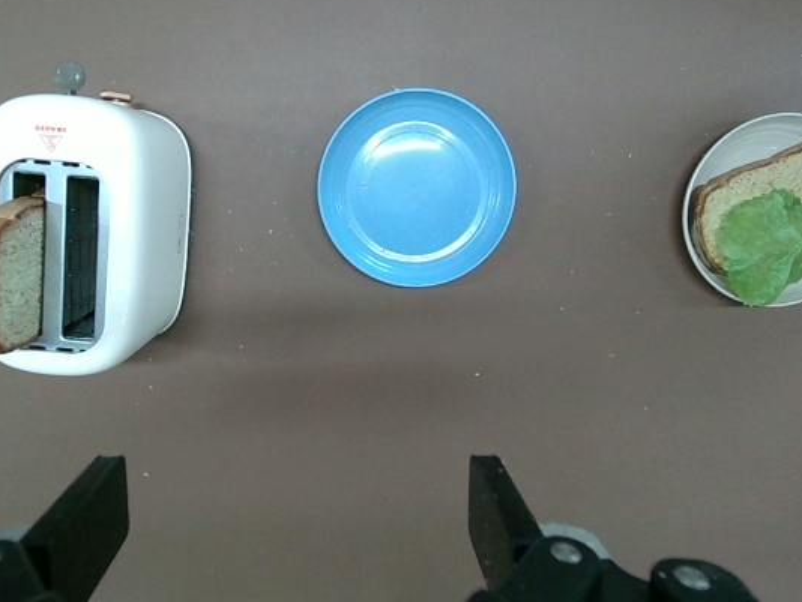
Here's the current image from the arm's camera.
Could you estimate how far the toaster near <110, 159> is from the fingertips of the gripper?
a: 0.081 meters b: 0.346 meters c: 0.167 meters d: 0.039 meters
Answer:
b
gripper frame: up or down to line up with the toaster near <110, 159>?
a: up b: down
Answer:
a
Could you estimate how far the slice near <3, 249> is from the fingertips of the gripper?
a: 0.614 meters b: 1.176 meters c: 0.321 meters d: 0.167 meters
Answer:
c
